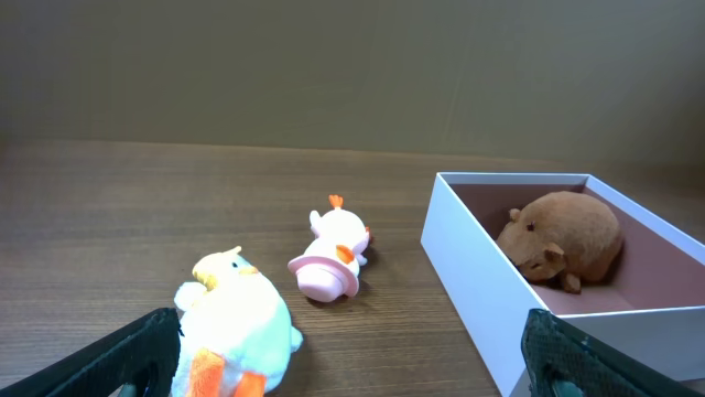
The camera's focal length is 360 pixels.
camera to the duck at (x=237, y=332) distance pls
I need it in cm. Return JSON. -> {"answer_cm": 21.1}
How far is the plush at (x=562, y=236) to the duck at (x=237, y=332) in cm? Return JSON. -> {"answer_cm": 29.2}
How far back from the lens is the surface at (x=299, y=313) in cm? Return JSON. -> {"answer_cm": 31.1}
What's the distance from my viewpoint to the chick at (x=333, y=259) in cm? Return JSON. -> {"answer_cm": 29.8}
